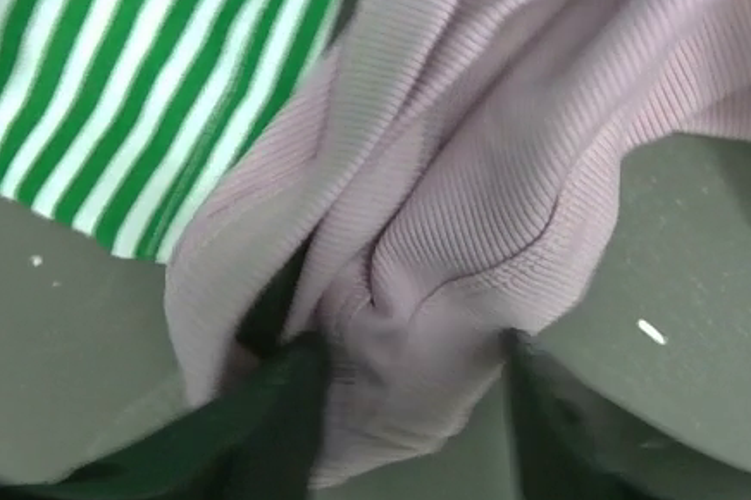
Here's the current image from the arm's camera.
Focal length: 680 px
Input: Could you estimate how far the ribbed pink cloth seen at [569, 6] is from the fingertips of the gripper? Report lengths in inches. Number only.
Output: 3
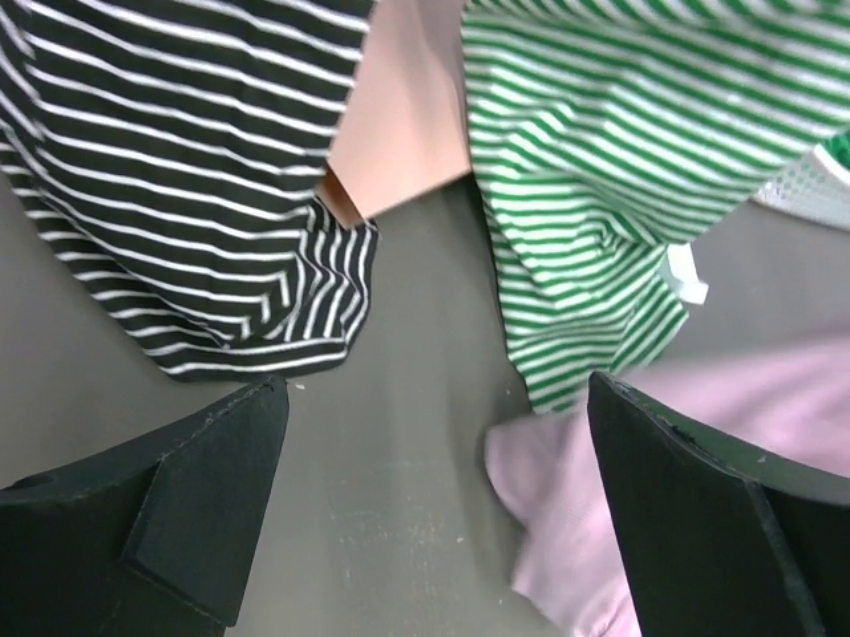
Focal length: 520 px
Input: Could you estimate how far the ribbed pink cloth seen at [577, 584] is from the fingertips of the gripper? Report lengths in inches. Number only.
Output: 7
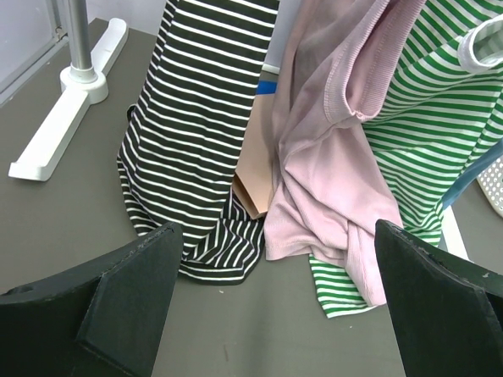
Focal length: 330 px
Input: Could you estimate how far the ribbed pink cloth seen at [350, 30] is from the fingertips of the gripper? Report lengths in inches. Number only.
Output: 8
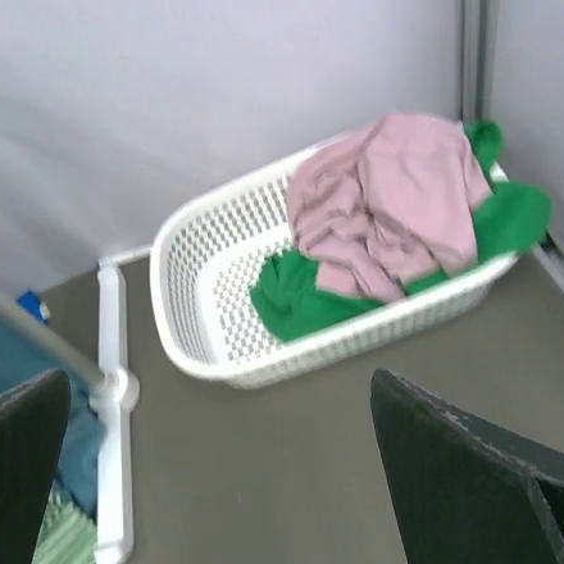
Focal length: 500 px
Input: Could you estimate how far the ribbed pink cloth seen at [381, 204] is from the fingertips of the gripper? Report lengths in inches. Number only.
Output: 15
